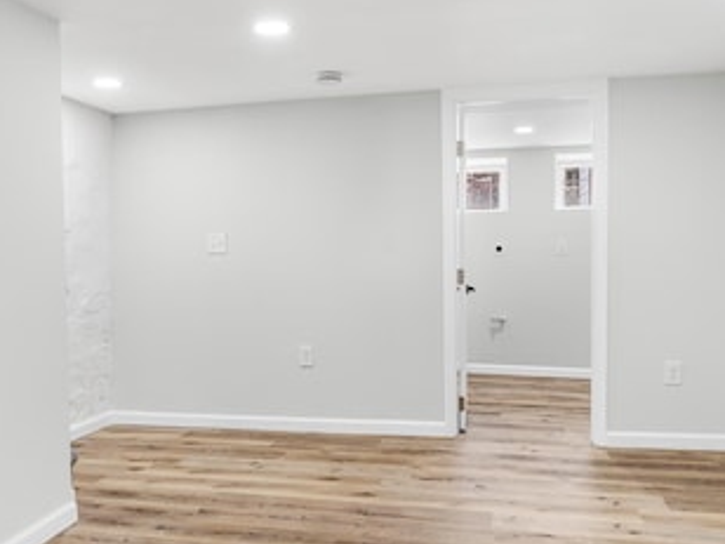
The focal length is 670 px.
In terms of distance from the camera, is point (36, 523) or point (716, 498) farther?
point (716, 498)

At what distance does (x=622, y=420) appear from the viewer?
13.7 ft

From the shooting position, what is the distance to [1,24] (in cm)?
248

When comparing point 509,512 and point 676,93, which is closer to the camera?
point 509,512

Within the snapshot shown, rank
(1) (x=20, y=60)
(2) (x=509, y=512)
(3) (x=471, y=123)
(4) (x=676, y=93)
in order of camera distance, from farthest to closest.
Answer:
(3) (x=471, y=123), (4) (x=676, y=93), (2) (x=509, y=512), (1) (x=20, y=60)

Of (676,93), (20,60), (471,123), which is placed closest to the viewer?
(20,60)

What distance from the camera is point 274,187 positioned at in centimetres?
448

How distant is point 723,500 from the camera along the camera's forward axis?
3308 mm

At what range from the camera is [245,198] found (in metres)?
4.51

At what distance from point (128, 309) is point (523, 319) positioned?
3.87 m

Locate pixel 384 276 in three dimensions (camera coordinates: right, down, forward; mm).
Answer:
(134, 27, 4403)

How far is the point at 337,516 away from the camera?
3.07 meters

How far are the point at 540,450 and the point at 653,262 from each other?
132 centimetres

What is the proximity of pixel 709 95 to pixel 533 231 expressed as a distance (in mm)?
2817

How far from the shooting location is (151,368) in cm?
467

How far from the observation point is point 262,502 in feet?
10.6

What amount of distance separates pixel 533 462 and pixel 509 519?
2.95ft

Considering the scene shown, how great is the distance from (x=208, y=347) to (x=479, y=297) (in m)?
3.23

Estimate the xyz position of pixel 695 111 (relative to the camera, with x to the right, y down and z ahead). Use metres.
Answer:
(1.94, -0.94, 4.05)

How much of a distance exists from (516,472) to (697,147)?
7.13 feet

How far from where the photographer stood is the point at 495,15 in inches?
114

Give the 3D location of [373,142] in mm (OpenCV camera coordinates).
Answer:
(57, -851, 4383)

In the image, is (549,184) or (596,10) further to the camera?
(549,184)
